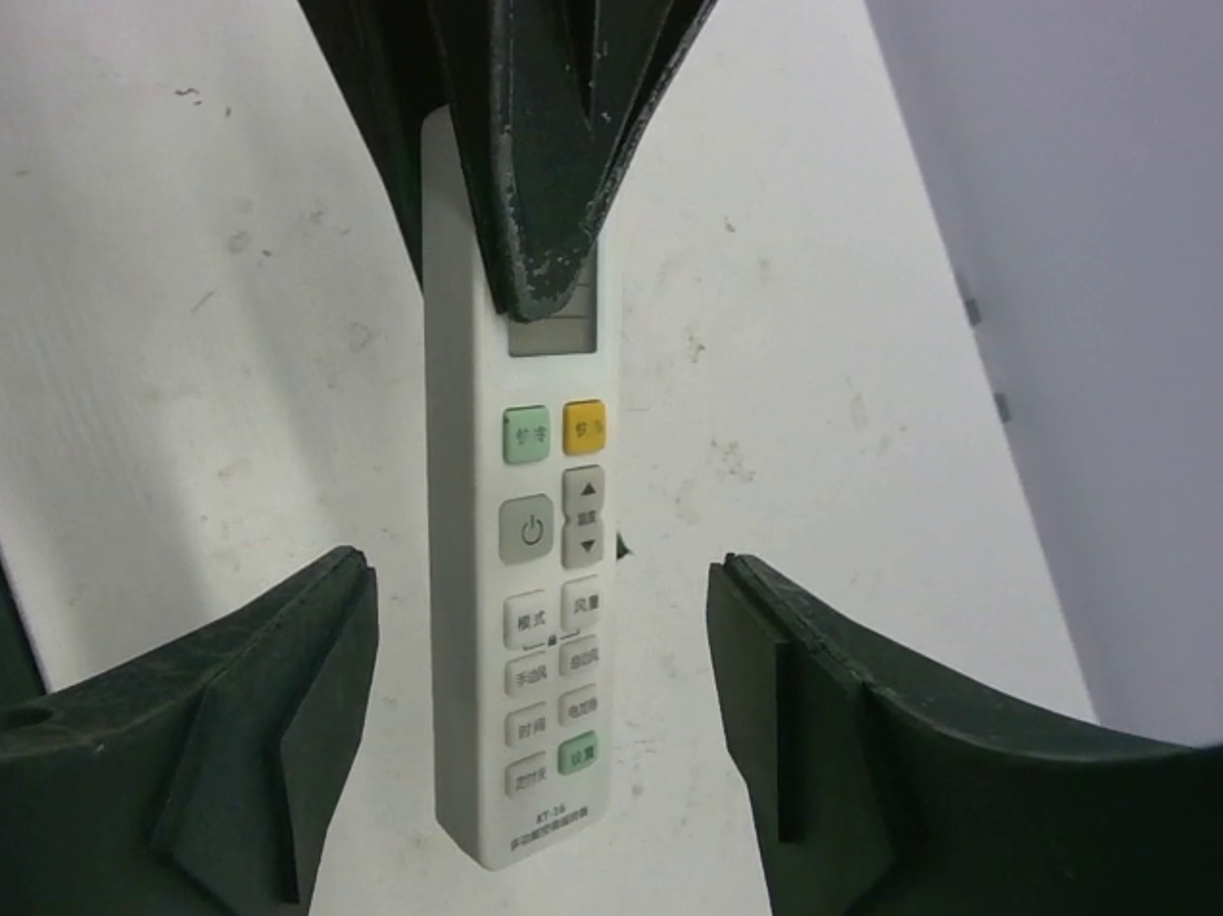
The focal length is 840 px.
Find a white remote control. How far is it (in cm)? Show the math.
Location: (519, 377)
Opposite edges: (429, 489), (609, 489)
Size in the image = 609 - 429 = 180 px
Actual size ~ 3.5 cm
Distance = focal length * actual size / size in the image = 840 * 3.5 / 180 = 16.3 cm
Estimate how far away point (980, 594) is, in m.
0.626
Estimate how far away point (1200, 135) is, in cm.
58.8
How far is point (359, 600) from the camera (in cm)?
13.3
